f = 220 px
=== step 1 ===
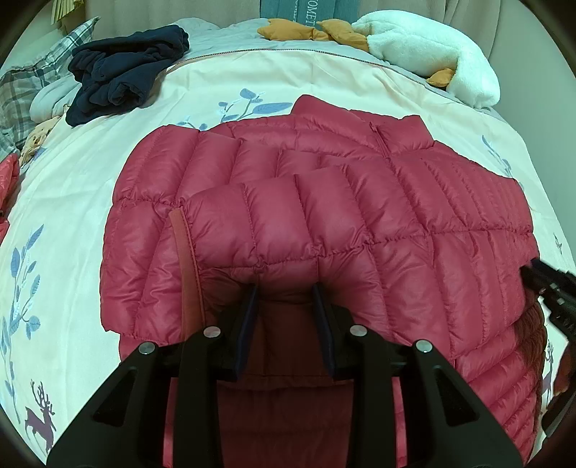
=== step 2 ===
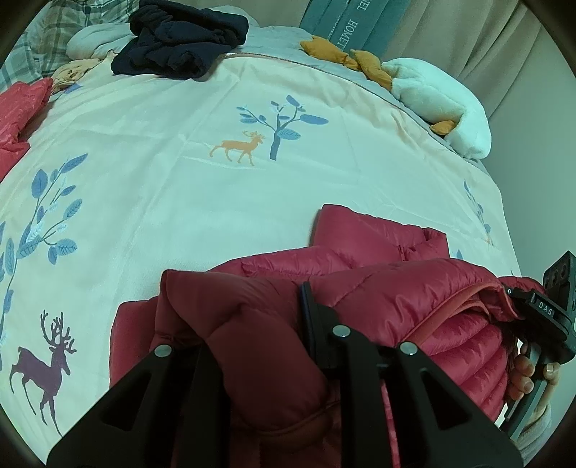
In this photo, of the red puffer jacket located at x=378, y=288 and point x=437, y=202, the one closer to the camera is the red puffer jacket located at x=378, y=288.
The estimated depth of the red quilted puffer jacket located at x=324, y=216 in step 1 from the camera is 11.2 centimetres.
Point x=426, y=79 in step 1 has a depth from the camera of 41.0 centimetres.
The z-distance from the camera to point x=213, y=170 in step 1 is 14.1 centimetres.
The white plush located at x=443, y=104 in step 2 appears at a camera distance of 47.1 centimetres.
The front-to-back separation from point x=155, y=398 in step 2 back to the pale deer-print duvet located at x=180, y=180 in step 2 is 16.7 centimetres.
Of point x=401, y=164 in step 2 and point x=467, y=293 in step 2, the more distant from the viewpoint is point x=401, y=164 in step 2.
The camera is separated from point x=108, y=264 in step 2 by 14.0 centimetres.
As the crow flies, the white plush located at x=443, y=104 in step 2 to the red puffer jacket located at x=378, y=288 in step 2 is 71.3 centimetres.
